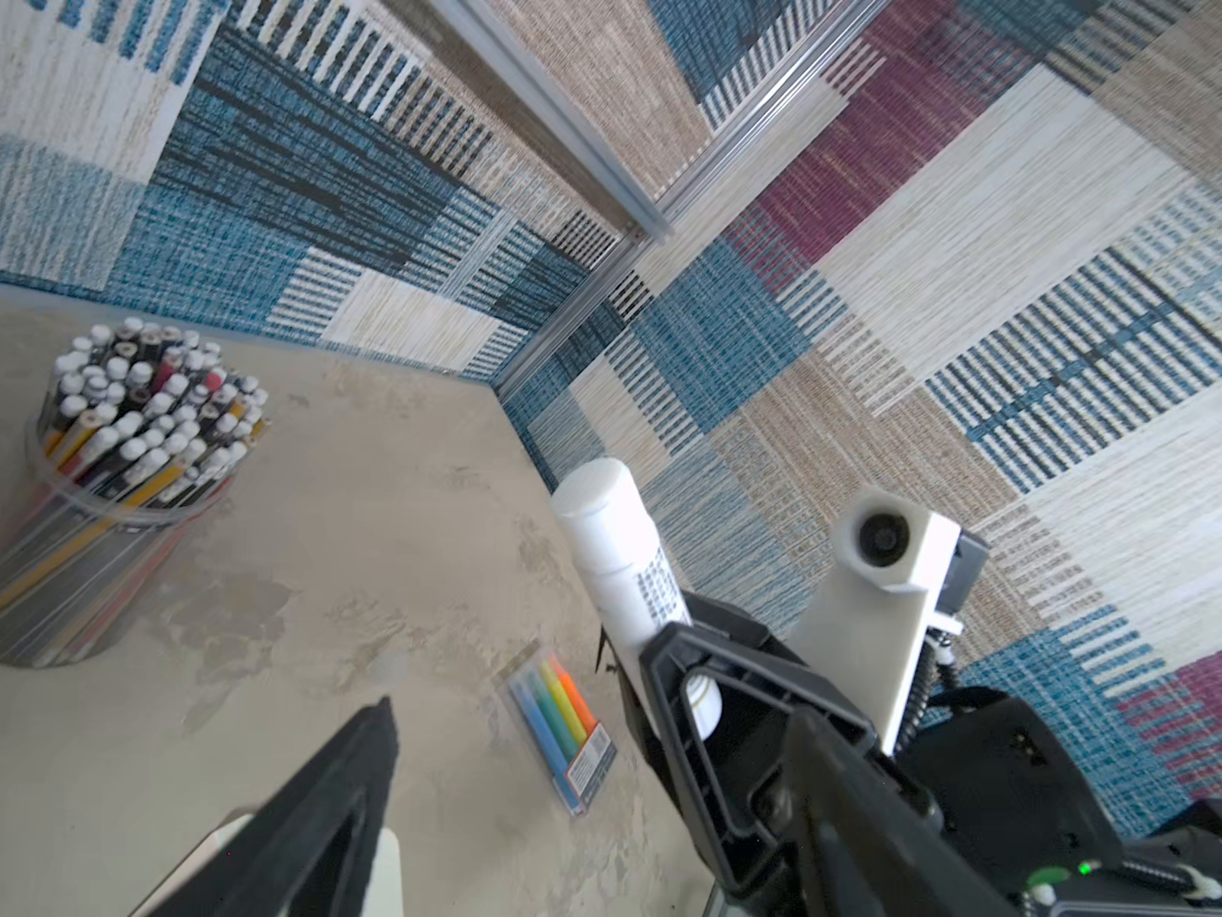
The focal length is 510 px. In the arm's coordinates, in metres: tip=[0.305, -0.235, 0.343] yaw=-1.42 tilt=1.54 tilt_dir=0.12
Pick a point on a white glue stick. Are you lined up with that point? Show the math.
White glue stick: at (623, 565)
Spot straight below the gripper: below the picture
Offset right in the picture ≈ 0.008 m
Offset up in the picture ≈ 0.045 m
Picture right, in the arm's axes = (cos(yaw), sin(yaw)) = (cos(-1.42), sin(-1.42)) = (0.150, -0.989)
Picture up, in the arm's axes = (-sin(yaw), cos(yaw)) = (0.989, 0.150)
Move = offset right × picture right + offset up × picture up = 0.008 × (0.150, -0.989) + 0.045 × (0.989, 0.150) = (0.046, -0.001) m
Goal = tip + move = (0.305, -0.235) + (0.046, -0.001) = (0.351, -0.236) m
Distance to move = √(0.046² + (-0.001)²) = 0.046 m
Lined up (within 0.02 m)? 0.046 ≥ 0.02, so no
